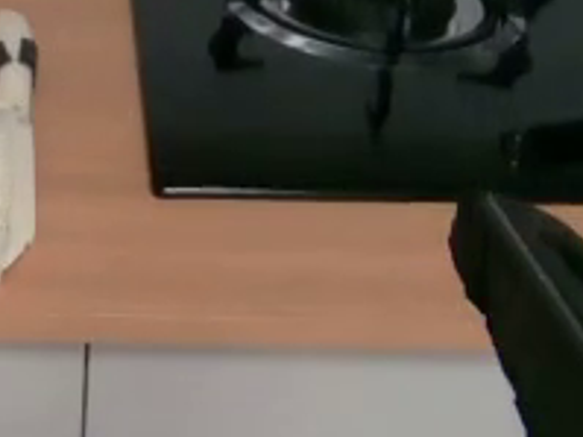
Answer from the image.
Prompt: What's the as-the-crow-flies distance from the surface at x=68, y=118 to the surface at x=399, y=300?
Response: Around 0.21m.

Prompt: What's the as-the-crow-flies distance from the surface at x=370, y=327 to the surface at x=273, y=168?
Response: Around 0.12m.

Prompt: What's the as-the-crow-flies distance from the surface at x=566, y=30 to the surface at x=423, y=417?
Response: Around 0.32m.

